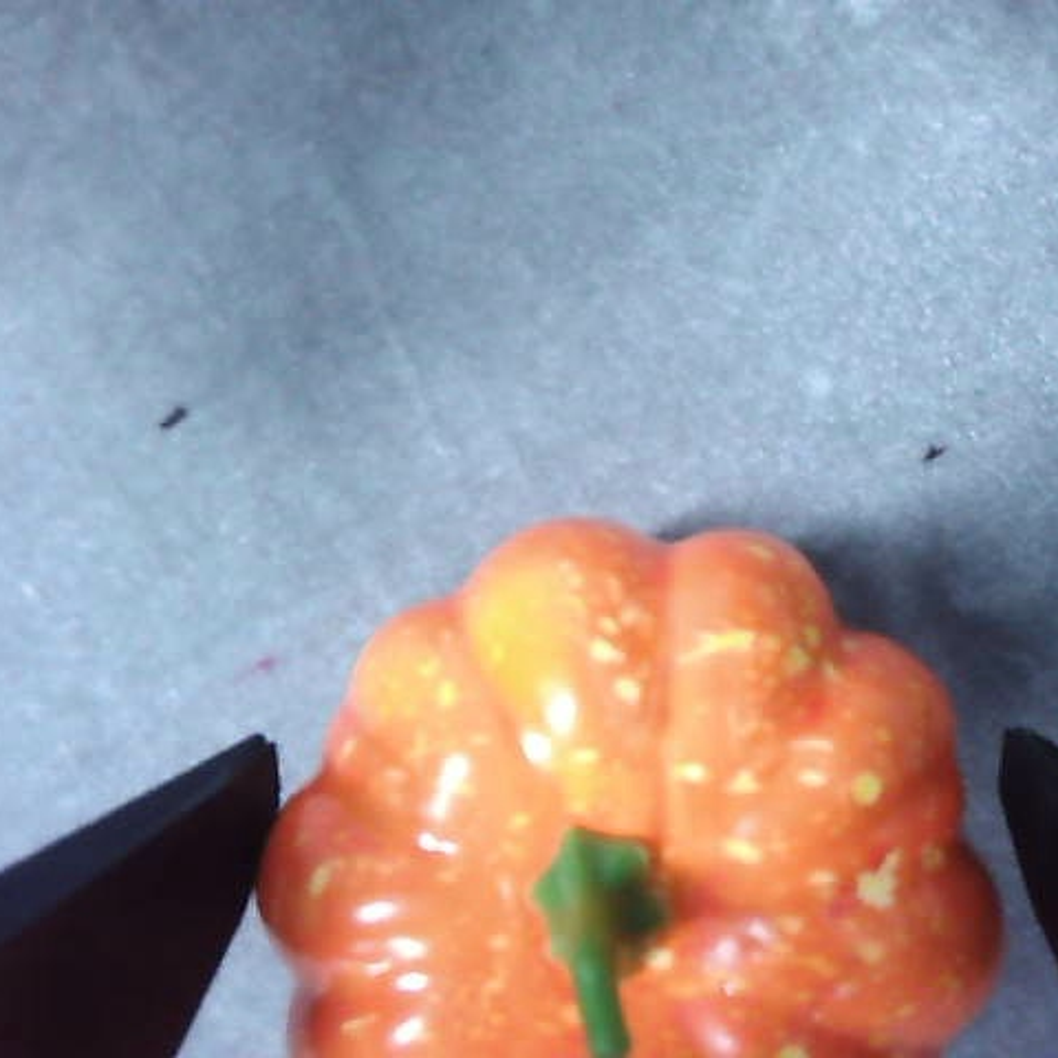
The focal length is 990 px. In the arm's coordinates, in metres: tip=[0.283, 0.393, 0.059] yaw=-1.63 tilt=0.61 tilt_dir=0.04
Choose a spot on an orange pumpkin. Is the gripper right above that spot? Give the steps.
Orange pumpkin: at (644, 706)
Where the gripper would land: (646, 764)
Gap right in the image: about 0.002 m
Gap up in the image: about 0.006 m
Image right, in the arm's axes = (cos(yaw), sin(yaw)) = (cos(-1.63), sin(-1.63)) = (-0.059, -0.998)
Image up, in the arm's axes = (-sin(yaw), cos(yaw)) = (0.998, -0.059)
Move = gap right * image right + gap up * image up = 0.002 * (-0.059, -0.998) + 0.006 * (0.998, -0.059) = (0.006, -0.002) m
Target = tip + move = (0.283, 0.393) + (0.006, -0.002) = (0.289, 0.391) m
Distance to move = sqrt(0.006^2 + (-0.002)^2) = 0.006 m
Lined up (within 0.02 m)? 0.006 < 0.02, so yes
